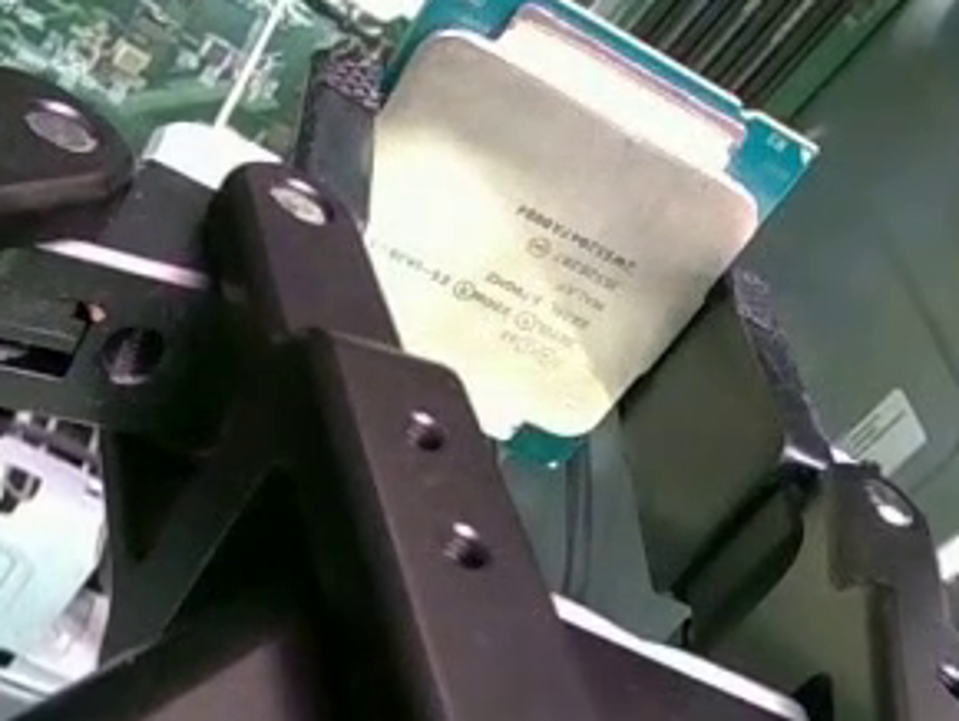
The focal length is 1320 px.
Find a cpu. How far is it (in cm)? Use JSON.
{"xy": [560, 239], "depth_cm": 14.6}
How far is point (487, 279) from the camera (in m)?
0.148
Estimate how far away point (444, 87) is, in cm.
14.0
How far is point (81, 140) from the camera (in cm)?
10.7
